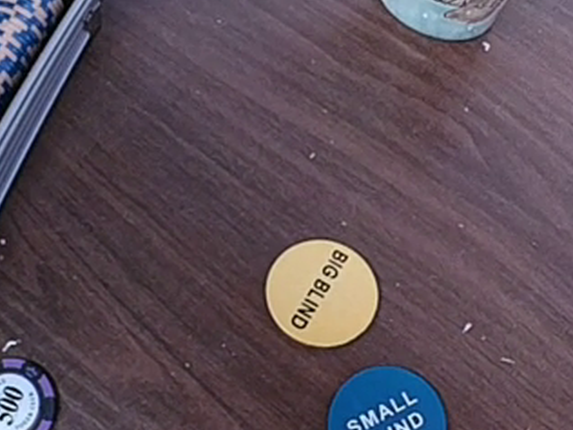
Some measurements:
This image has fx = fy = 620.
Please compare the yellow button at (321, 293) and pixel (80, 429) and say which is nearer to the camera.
pixel (80, 429)

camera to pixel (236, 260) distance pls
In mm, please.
262 millimetres

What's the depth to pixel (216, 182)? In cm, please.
28 centimetres

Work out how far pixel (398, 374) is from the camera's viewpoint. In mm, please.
242 millimetres

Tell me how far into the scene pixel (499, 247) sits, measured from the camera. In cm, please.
28 centimetres

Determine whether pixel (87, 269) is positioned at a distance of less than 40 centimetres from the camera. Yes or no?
yes

